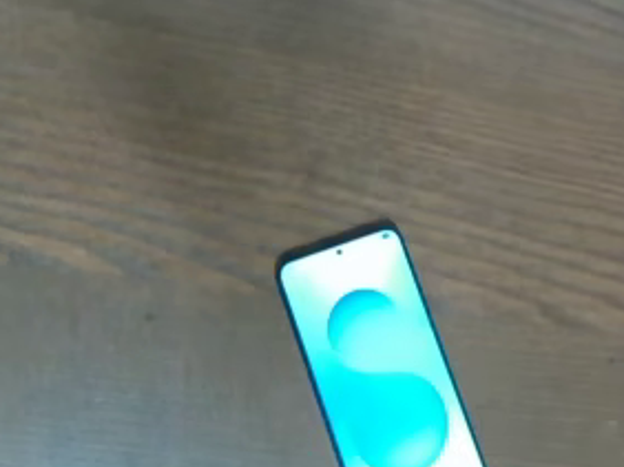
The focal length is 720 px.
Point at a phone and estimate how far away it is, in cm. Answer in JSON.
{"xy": [348, 284], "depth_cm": 39.8}
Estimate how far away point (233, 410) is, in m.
0.379
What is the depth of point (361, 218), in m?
0.419
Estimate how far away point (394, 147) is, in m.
0.433
